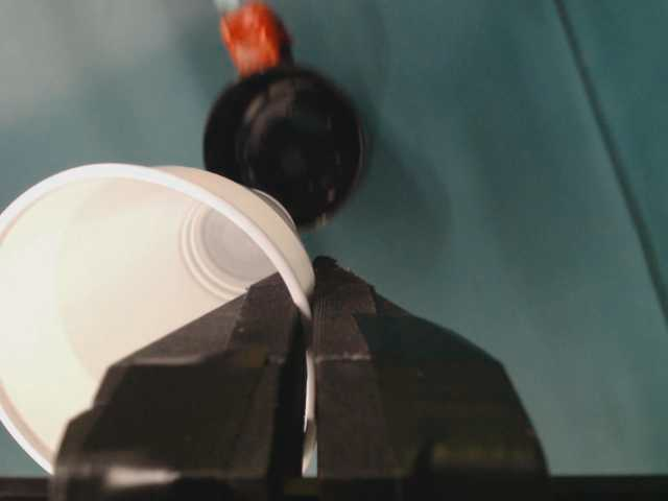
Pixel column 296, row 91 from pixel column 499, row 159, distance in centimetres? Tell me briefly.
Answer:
About 11 centimetres apart.
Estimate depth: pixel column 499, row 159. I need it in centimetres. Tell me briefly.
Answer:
Pixel column 499, row 159 sits about 34 centimetres away.
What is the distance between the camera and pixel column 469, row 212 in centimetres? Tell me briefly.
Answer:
Roughly 34 centimetres from the viewpoint.
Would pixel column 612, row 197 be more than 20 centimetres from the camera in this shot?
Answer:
Yes.
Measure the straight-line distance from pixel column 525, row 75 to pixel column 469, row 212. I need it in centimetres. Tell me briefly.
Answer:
They're about 7 centimetres apart.
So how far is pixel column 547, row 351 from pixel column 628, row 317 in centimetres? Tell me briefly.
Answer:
My estimate is 5 centimetres.
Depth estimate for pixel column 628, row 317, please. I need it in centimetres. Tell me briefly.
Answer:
Roughly 35 centimetres.
